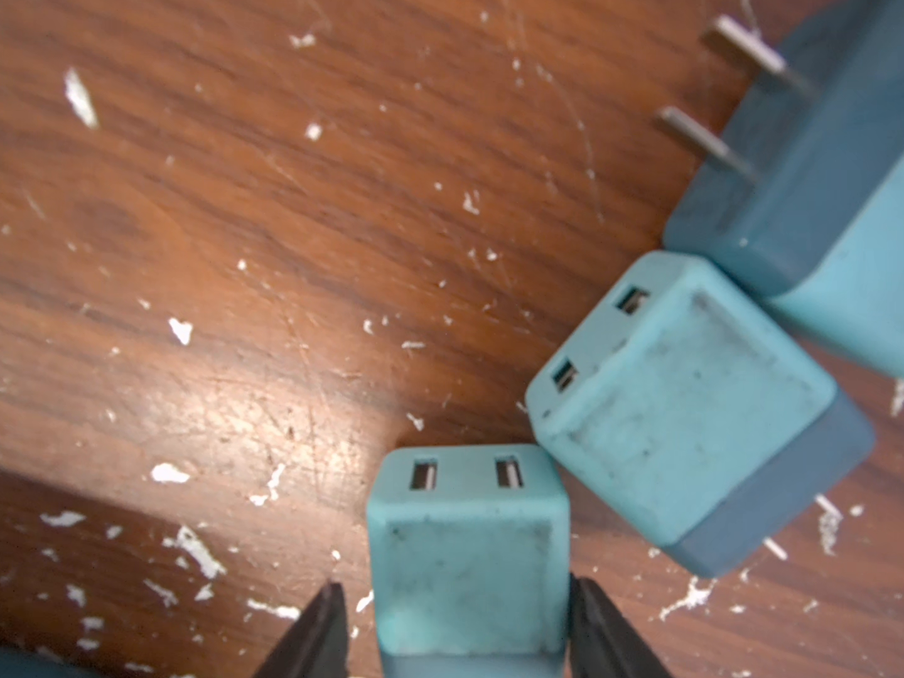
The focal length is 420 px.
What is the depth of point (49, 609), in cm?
12.3
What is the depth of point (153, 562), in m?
0.12
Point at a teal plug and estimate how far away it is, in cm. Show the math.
Location: (469, 513)
Opposite edges: (372, 574), (569, 569)
Size in pixels = sqrt((569 - 372)^2 + (574 - 569)^2) = 197 px
True size ≈ 3.8 cm
Distance from the camera = focal length * true size / size in pixels = 420 * 3.8 / 197 = 8.1 cm
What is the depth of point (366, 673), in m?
0.13
